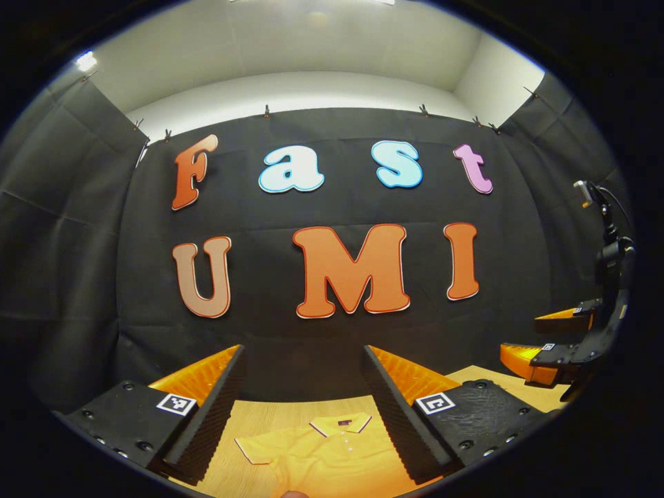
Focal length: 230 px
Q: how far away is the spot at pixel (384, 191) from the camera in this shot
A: About 0.766 meters from the camera.
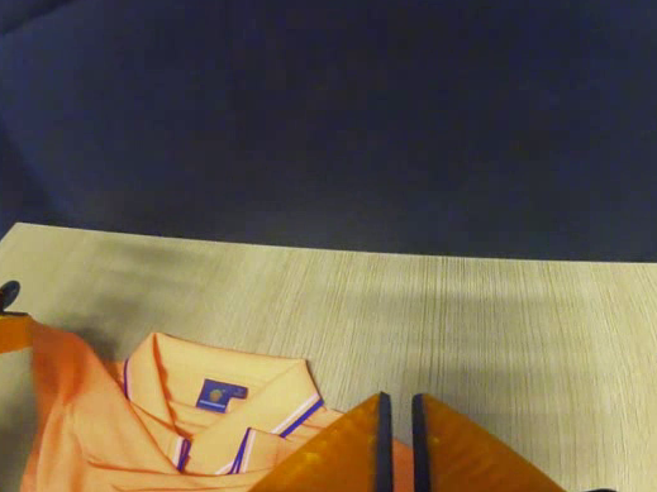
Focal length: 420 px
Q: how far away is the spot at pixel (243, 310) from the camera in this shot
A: About 0.360 meters from the camera.
